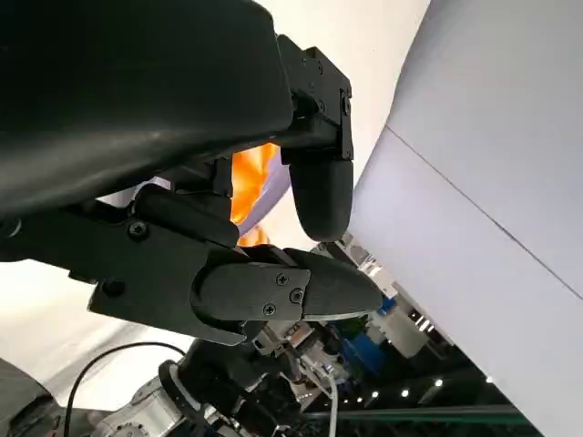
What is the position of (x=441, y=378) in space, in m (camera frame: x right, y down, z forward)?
(1.497, 1.645, 3.681)

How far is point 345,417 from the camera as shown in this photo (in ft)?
14.517

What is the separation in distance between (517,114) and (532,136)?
33 mm

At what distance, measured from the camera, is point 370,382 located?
4358 mm

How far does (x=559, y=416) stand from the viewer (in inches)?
26.11

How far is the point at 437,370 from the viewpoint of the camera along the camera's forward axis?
387.2 centimetres

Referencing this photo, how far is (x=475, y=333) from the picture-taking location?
71.2cm

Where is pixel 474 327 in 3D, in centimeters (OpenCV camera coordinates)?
(35.1, 21.3, 70.4)

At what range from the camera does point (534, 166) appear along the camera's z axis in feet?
1.491

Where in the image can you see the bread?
(250, 178)

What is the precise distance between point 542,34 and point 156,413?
566 mm

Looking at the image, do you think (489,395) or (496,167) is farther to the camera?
(489,395)

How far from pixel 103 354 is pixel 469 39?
1.898 ft

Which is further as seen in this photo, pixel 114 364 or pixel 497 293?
pixel 497 293

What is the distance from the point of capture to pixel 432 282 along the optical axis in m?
0.733

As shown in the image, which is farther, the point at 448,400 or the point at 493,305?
the point at 448,400

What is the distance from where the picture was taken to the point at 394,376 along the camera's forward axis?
420.8 cm

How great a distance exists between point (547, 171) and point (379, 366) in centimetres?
423.9
